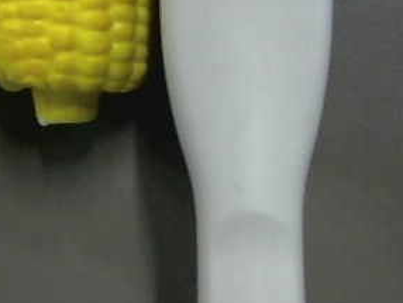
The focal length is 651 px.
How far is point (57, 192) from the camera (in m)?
0.212
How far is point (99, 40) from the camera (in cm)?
16.3
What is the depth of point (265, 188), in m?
0.131
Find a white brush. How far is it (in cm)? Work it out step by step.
Position in the image: (247, 28)
Edges: (168, 85), (325, 85)
Apparent size = 325 - 168 = 157 px
Actual size ~ 3.3 cm
Distance = focal length * actual size / apparent size = 651 * 3.3 / 157 = 13.7 cm
